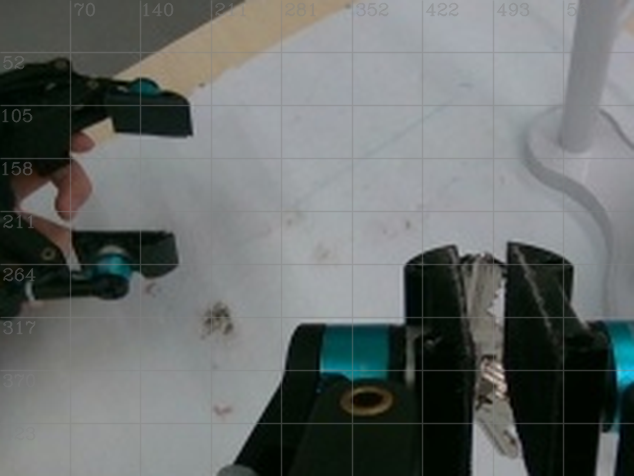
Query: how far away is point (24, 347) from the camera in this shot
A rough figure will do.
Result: 41 cm
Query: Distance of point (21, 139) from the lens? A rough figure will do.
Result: 32 cm
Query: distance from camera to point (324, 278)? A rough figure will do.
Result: 38 cm
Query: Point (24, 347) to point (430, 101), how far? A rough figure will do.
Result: 30 cm
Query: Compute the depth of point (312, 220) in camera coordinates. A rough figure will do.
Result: 40 cm
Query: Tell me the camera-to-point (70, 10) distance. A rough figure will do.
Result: 169 cm
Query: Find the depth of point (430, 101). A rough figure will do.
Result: 43 cm
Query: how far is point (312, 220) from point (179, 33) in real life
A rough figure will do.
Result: 128 cm
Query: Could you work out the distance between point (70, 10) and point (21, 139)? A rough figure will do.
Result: 153 cm
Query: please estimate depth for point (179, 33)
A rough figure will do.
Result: 156 cm
